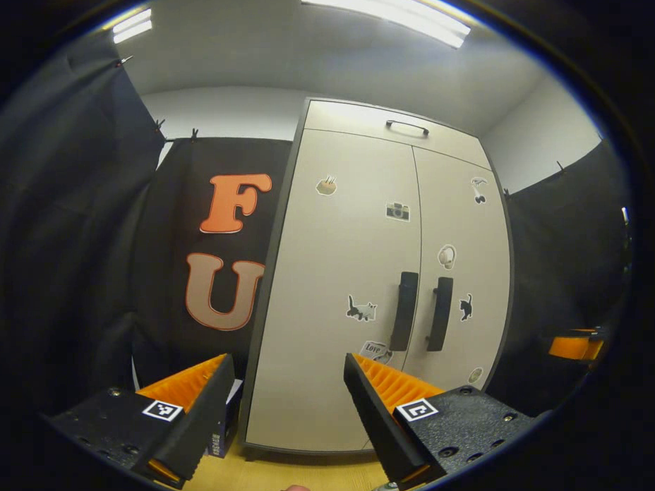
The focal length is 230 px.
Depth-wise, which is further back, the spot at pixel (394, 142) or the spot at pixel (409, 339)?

The spot at pixel (394, 142) is deeper.

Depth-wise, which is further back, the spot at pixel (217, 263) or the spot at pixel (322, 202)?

The spot at pixel (217, 263) is deeper.

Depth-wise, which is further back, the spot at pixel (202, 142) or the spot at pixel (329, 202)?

The spot at pixel (202, 142) is deeper.

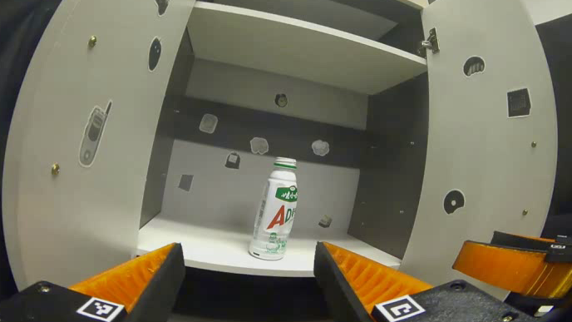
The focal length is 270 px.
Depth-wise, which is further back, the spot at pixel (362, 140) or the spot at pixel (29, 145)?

The spot at pixel (362, 140) is deeper.

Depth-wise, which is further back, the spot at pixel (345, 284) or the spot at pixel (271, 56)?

The spot at pixel (271, 56) is deeper.

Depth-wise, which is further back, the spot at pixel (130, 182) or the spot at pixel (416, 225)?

The spot at pixel (416, 225) is deeper.

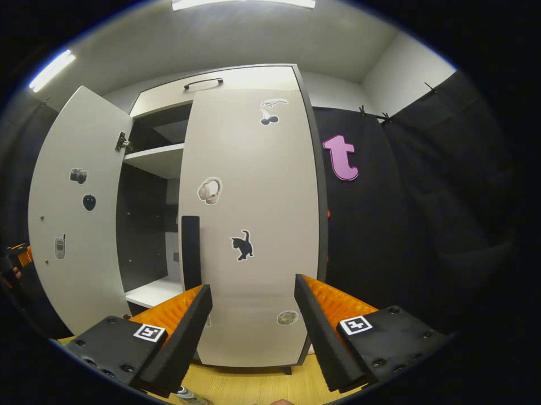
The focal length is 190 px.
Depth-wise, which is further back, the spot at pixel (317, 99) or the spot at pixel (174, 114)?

The spot at pixel (317, 99) is deeper.

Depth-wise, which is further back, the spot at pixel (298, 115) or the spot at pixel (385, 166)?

The spot at pixel (385, 166) is deeper.

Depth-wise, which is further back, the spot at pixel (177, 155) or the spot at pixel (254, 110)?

The spot at pixel (177, 155) is deeper.

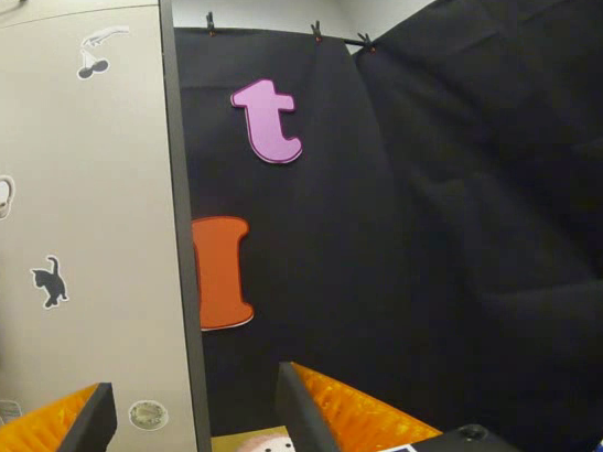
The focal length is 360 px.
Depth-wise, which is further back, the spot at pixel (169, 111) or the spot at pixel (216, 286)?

The spot at pixel (216, 286) is deeper.

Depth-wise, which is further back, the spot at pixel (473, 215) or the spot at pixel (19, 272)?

The spot at pixel (473, 215) is deeper.

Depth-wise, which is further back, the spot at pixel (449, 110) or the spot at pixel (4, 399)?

The spot at pixel (449, 110) is deeper.

